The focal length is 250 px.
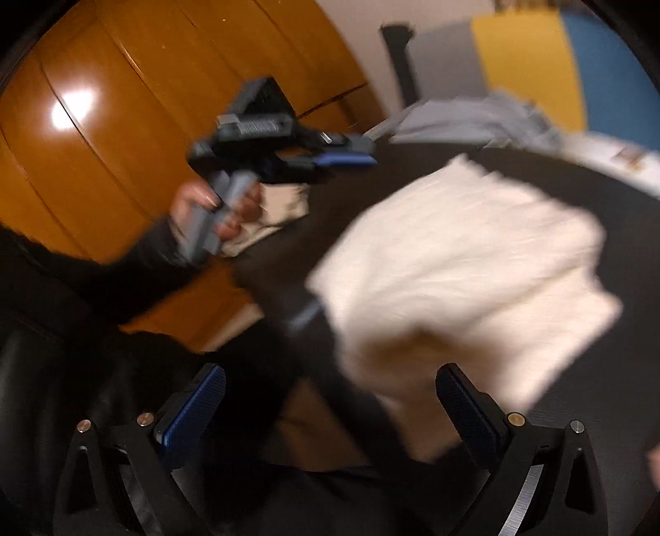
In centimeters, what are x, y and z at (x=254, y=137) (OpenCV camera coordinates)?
(-6.9, -13.9, 19.4)

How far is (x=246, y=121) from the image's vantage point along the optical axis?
0.18m

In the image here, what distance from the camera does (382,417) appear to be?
0.18 m

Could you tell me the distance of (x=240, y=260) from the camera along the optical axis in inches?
19.24

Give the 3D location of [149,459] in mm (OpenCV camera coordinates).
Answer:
(-49, 46, 44)

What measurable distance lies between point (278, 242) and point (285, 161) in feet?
0.71

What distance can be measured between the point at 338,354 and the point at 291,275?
0.16 metres

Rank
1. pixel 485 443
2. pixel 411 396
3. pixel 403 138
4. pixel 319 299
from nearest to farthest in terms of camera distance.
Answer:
pixel 485 443 < pixel 411 396 < pixel 319 299 < pixel 403 138

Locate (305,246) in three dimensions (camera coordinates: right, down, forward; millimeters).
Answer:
(-39, -68, 399)

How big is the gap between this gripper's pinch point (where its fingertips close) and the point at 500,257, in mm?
196

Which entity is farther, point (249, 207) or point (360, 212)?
point (360, 212)

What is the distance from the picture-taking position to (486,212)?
0.25 metres

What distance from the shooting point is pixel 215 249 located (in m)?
0.26

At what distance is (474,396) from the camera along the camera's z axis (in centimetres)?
7.5

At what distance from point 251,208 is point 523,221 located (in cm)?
30.6

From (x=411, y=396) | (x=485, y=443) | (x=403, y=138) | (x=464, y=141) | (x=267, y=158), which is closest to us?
(x=485, y=443)

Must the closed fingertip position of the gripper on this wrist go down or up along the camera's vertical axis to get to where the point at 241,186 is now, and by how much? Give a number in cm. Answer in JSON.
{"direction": "up", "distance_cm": 14.6}

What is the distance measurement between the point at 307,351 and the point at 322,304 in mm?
60

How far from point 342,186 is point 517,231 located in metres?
0.36

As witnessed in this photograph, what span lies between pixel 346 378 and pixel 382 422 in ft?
0.18

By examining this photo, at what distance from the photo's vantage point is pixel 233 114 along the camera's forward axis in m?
0.19

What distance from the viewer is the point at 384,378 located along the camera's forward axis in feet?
0.64

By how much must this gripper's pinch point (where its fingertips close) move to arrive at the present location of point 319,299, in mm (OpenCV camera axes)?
(-13, -25, 173)

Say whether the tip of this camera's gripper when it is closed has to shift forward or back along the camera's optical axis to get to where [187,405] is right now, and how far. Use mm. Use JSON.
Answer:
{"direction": "back", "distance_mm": 52}

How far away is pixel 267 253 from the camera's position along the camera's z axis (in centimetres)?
44.7

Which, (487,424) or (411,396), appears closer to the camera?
(487,424)
